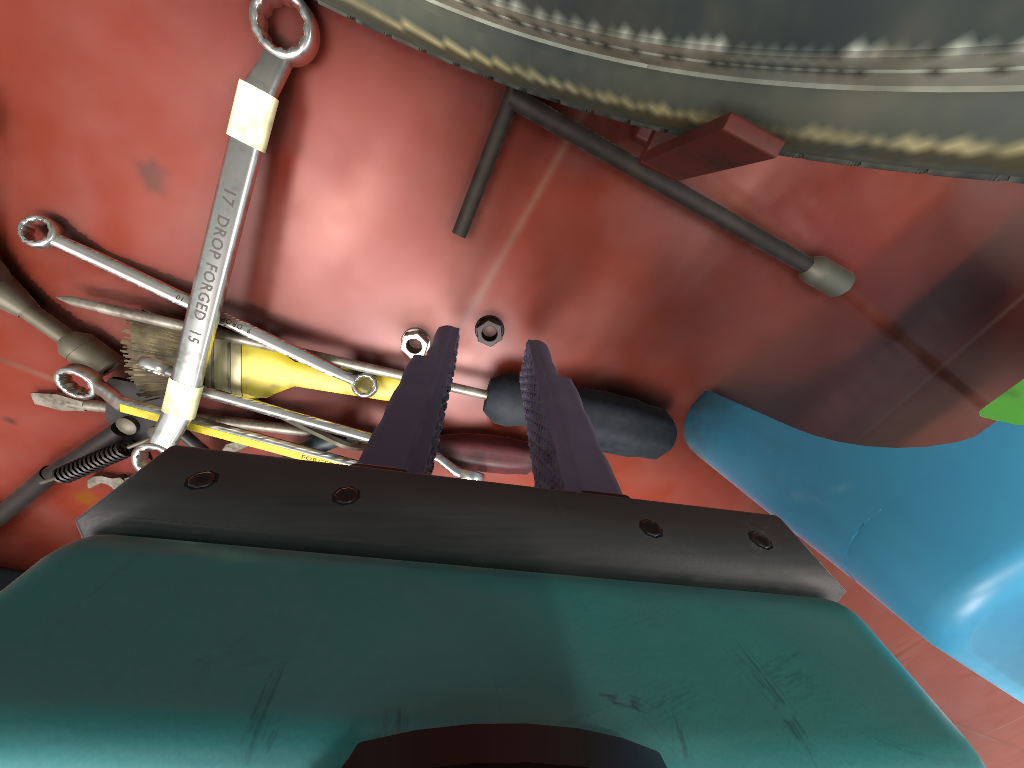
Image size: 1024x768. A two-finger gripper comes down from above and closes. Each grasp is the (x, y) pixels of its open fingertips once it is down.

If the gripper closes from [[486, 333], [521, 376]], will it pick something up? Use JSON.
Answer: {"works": false, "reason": "finger_hits_object"}

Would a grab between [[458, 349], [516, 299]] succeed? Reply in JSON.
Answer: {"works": true}

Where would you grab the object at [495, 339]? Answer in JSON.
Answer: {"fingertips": [[458, 328], [519, 329]]}

